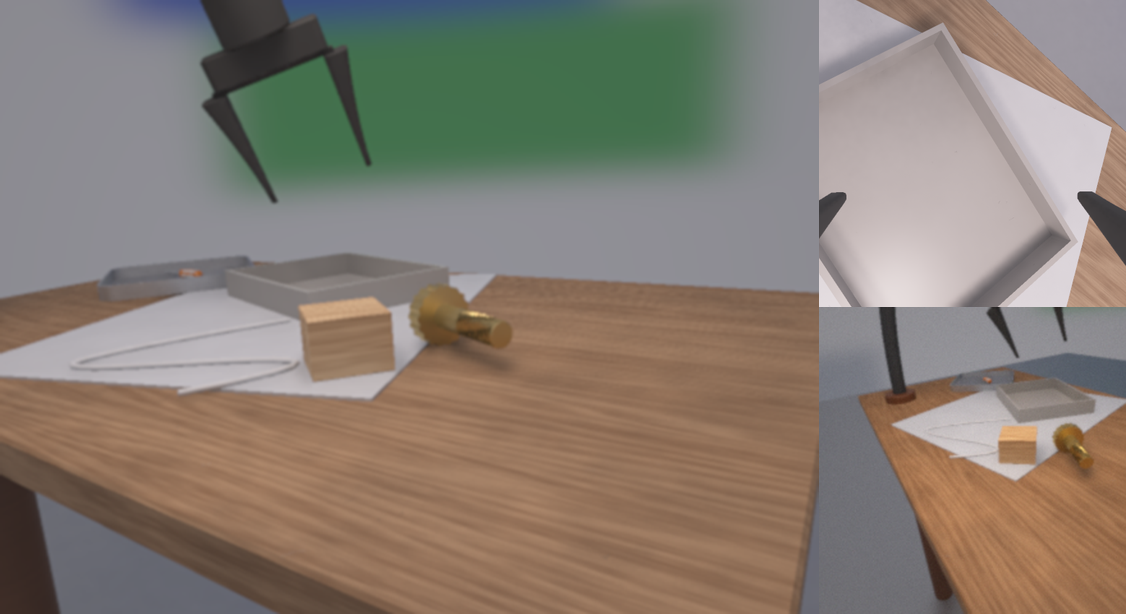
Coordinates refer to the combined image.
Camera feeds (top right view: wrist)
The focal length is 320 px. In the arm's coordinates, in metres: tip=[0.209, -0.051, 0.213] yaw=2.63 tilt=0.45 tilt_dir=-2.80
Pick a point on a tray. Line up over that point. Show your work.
Tray: at (909, 182)
Going straight down, the gripper lands at: (916, 188)
Gap right in the image ≈ -0.005 m
Gap up in the image ≈ 0.005 m
Image right, in the arm's axes = (cos(yaw), sin(yaw)) = (cos(2.63), sin(2.63)) = (-0.872, 0.490)
Image up, in the arm's axes = (-sin(yaw), cos(yaw)) = (-0.490, -0.872)
Move = gap right × image right + gap up × image up = -0.005 × (-0.872, 0.490) + 0.005 × (-0.490, -0.872) = (0.002, -0.007) m
Target = tip + move = (0.209, -0.051) + (0.002, -0.007) = (0.211, -0.058) m
Distance to move = √(0.002² + (-0.007)²) = 0.007 m
Lined up before the move (within 0.02 m)? 0.007 < 0.02, so yes
